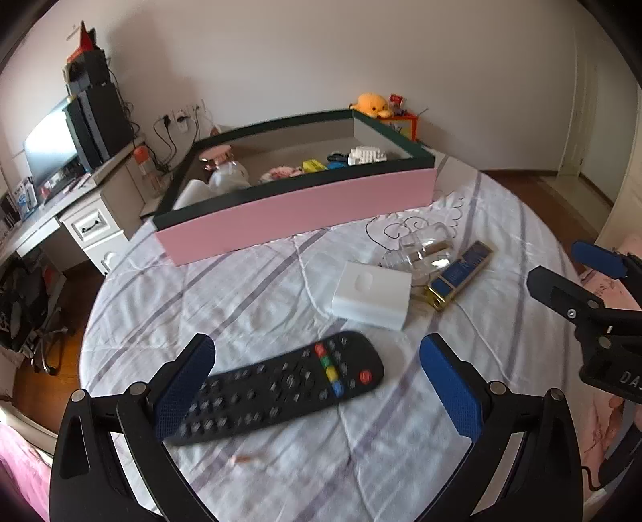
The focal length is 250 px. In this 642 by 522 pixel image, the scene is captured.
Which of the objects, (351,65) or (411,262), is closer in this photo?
(411,262)

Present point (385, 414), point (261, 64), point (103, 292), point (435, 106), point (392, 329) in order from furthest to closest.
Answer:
point (435, 106)
point (261, 64)
point (103, 292)
point (392, 329)
point (385, 414)

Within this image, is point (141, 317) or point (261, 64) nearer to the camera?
point (141, 317)

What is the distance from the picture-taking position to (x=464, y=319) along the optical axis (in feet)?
0.49

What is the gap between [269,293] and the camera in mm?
186

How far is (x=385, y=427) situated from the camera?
0.365 ft

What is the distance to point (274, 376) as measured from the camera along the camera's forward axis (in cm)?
13.1

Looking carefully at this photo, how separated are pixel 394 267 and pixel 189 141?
4.185 ft

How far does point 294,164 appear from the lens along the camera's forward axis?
1.103ft

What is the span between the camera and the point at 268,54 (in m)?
0.84

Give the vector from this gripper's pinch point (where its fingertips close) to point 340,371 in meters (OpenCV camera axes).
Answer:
(0.015, 0.026, 0.000)

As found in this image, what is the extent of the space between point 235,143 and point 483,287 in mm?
390

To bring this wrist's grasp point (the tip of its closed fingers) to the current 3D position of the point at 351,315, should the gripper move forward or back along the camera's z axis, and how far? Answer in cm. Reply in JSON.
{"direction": "forward", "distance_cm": 2.5}

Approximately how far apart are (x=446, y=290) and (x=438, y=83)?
5.115 ft

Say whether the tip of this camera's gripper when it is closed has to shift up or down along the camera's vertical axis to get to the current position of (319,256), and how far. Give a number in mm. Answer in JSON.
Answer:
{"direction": "up", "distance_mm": 41}

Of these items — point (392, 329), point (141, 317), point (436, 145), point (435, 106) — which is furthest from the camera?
point (436, 145)

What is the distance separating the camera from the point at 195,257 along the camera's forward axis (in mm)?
219

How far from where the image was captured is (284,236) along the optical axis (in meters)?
0.23

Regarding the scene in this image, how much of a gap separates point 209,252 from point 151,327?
0.09 m

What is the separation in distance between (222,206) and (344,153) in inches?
9.06

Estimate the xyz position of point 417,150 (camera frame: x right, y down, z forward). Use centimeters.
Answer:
(11.0, -12.1, 22.8)

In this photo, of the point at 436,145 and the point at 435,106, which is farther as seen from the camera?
the point at 436,145

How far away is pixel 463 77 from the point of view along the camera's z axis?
101.4 cm

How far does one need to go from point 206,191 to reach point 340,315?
17.0 centimetres

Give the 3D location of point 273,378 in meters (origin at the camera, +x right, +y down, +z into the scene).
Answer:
(-0.024, 0.065, 0.130)

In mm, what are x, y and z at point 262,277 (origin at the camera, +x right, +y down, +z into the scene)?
(-43, 11, 198)

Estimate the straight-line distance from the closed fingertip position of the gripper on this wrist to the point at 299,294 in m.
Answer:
0.06
